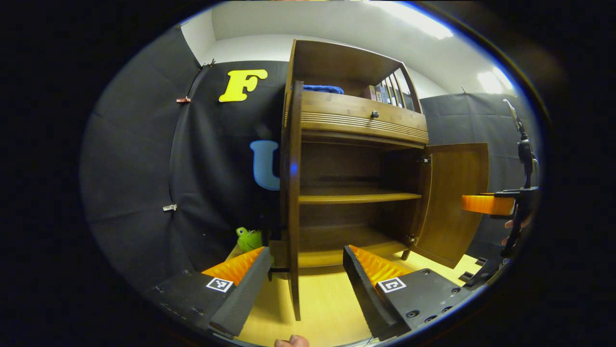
Measured from the camera, the point at [427, 112] is one hundred four centimetres away.
From the lens, the point at [422, 178] is about forty-nine centimetres away.
Looking through the camera, the point at [226, 109] is about seventy-three centimetres away.
The distance of the point at [226, 109] from the point at [331, 205] is about eighty-seven centimetres.
The depth of the point at [248, 154] is seventy-eight centimetres.
Of the point at [413, 249] and the point at [331, 205], the one farther from the camera is the point at [331, 205].
The Euclidean distance from the point at [413, 249] to the point at [392, 275] measures sixty-five centimetres.
